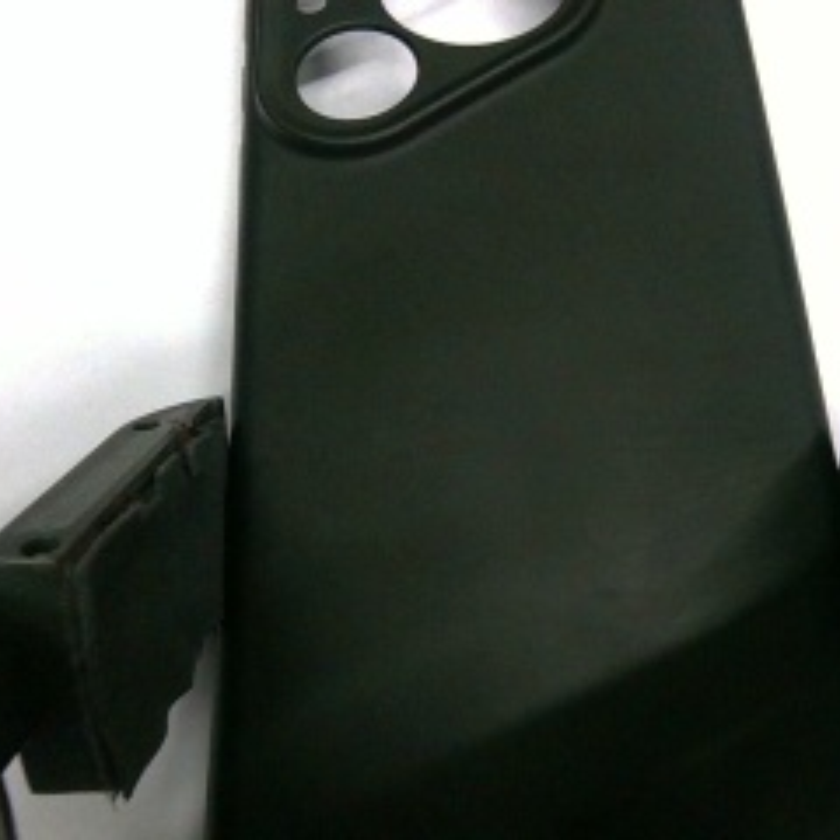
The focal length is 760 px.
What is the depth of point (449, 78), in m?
0.10
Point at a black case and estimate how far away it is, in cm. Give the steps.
Location: (547, 656)
Endpoints: (236, 420), (824, 420)
Size in pixels = 824 − 236 = 588 px
Physical size ≈ 6.9 cm
Depth = focal length × physical size ÷ size in pixels = 760 × 6.9 ÷ 588 = 8.9 cm
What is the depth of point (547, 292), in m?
0.09
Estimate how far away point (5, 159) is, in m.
0.14
